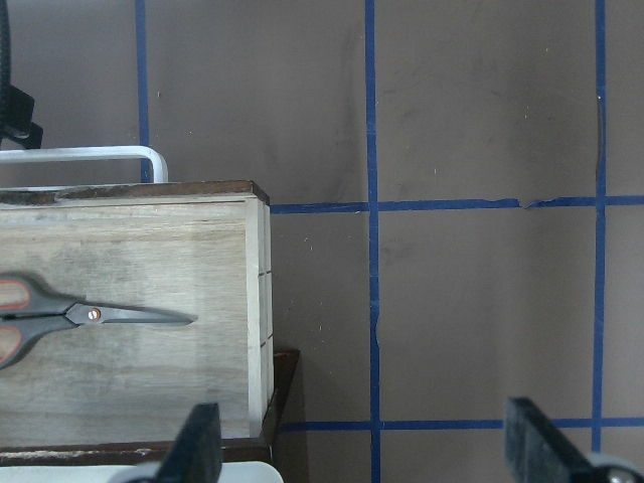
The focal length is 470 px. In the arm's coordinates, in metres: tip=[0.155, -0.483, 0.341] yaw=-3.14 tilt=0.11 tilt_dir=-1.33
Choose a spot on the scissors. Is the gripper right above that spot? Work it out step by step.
Scissors: at (34, 312)
Going straight down, the gripper lands at: (347, 299)
Error right in the picture ≈ -0.258 m
Error up in the picture ≈ 0.007 m (measured parallel to the ground, though from here the point appears below the landing spot)
Picture right, in the arm's axes = (cos(yaw), sin(yaw)) = (cos(-3.14), sin(-3.14)) = (-1.000, -0.002)
Picture up, in the arm's axes = (-sin(yaw), cos(yaw)) = (0.002, -1.000)
Move = error right × picture right + error up × picture up = -0.258 × (-1.000, -0.002) + 0.007 × (0.002, -1.000) = (0.258, -0.006) m
New position = tip + move = (0.155, -0.483) + (0.258, -0.006) = (0.413, -0.489) m
Distance to move = √(0.258² + (-0.006)²) = 0.258 m
Lined up (within 0.02 m)? 0.258 ≥ 0.02, so no
